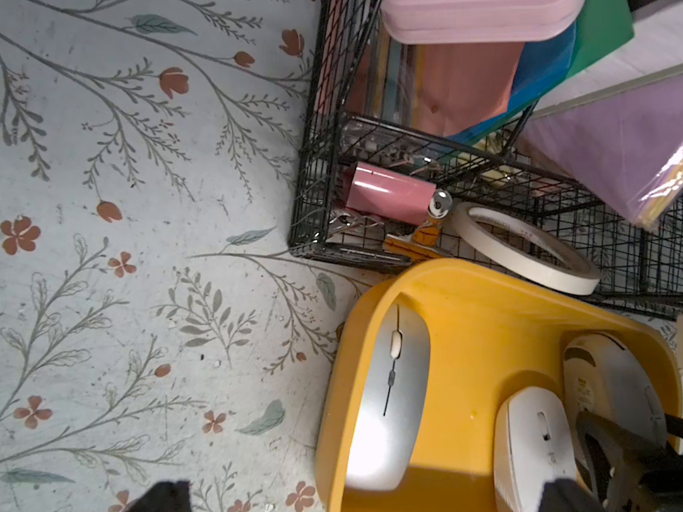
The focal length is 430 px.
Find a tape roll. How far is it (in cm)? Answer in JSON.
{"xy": [571, 275], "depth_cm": 22.5}
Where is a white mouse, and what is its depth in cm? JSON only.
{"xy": [533, 449], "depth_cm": 28.7}
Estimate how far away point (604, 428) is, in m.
0.26
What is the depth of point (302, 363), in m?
0.26
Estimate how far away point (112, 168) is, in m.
0.22
